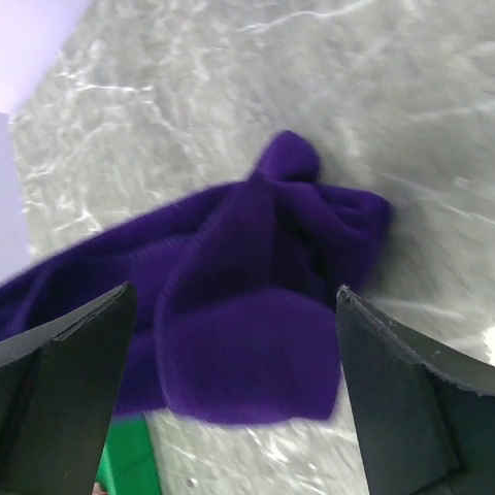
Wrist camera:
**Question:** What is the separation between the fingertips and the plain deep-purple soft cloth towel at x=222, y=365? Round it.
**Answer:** about 4 centimeters

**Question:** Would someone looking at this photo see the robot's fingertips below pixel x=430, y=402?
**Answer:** no

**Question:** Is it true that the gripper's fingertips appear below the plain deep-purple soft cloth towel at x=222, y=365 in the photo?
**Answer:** no

